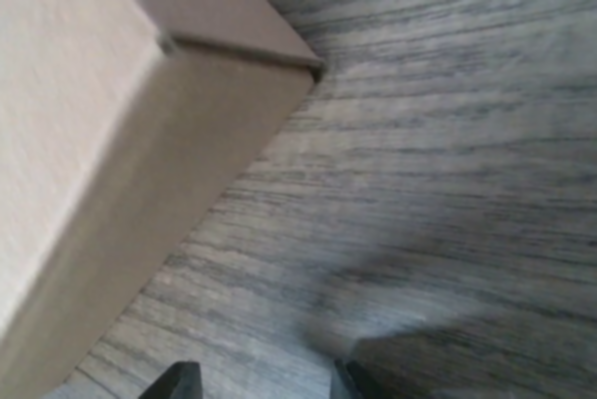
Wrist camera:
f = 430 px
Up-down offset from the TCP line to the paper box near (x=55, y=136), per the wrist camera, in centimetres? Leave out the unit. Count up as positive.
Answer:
5.6
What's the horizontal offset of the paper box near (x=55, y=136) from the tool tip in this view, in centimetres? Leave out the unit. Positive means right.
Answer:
-3.7
